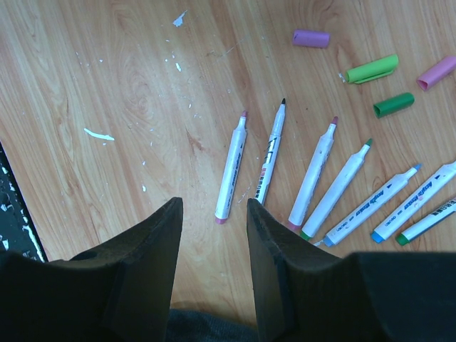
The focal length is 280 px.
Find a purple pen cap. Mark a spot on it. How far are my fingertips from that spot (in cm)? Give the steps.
Where the fingertips would meet: pixel (213, 205), depth ≈ 14.9 cm
Purple pen cap: pixel (303, 37), depth ≈ 24.1 cm
Forward = object depth - fingertip depth = 24.1 - 14.9 = 9.2 cm
Right of the fingertips ≈ 7.4 cm
Down from the fingertips ≈ -13.5 cm
Distance = √(forward² + right² + down²) = √(9.2² + 7.4² + (-13.5)²) = 17.9 cm
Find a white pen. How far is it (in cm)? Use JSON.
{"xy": [274, 138], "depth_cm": 25.6}
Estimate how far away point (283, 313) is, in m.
0.06
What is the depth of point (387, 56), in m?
0.24
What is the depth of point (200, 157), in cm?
27.5
